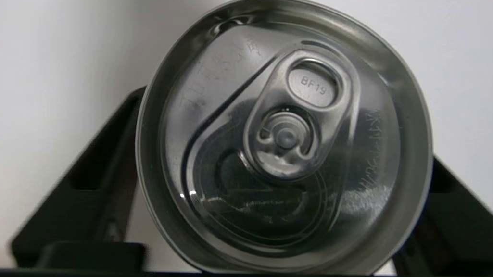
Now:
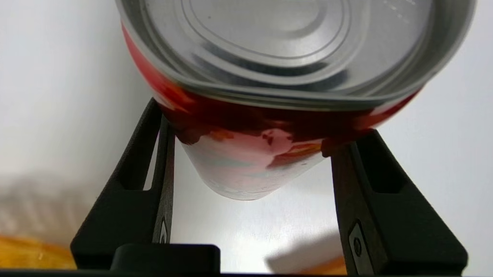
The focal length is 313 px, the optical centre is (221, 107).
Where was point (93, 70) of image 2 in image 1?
[34, 104]
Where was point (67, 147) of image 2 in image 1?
[1, 206]
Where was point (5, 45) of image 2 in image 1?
out of view
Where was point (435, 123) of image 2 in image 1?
[477, 166]
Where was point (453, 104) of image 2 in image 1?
out of view
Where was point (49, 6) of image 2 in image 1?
out of view
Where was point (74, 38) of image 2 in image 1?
[9, 62]
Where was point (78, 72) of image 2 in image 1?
[15, 107]
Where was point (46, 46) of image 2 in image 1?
out of view
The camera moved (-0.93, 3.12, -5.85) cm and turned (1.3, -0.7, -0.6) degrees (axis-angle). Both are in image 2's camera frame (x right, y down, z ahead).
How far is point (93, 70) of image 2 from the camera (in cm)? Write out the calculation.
In image 1: (34, 104)
Lens distortion: small
Without the rotation = (34, 104) rotated by (-1.3, 0.7, 0.6) degrees = (39, 109)
Shift in x = 39 − 93 = -54 px
Pixels from centre = 39 − 221 = -182 px
Depth = (focal length × move right − pixels from centre × move ahead) / shift = (313 × (-0.93) − (-182) × (-5.85)) / (-54) = (-291.09 − 1064.7) / (-54) = -1355.79 / (-54) = 25.1 cm
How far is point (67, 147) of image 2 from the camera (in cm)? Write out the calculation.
In image 1: (1, 206)
Lens distortion: small
Without the rotation = (1, 206) rotated by (-1.3, 0.7, 0.6) degrees = (4, 211)
Shift in y = 211 − 147 = 64 px
Pixels from centre = 211 − 107 = 104 px
Depth = (focal length × move down − pixels from centre × move ahead) / shift = (313 × 3.12 − 104 × (-5.85)) / 64 = (976.56 − (-608.4)) / 64 = 1584.96 / 64 = 24.8 cm
